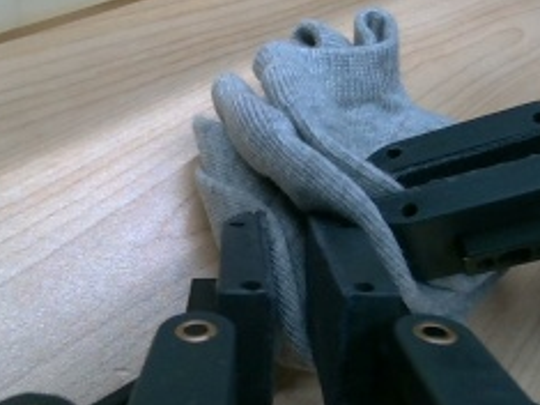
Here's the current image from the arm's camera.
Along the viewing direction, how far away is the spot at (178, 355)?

It's 6.1 centimeters away.

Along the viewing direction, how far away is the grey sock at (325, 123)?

It's 10.0 centimeters away.

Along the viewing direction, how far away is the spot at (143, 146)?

It's 13.5 centimeters away.

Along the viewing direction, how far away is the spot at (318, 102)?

It's 10.3 centimeters away.

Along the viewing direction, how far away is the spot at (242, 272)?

It's 7.7 centimeters away.

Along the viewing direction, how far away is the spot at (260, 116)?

It's 9.5 centimeters away.

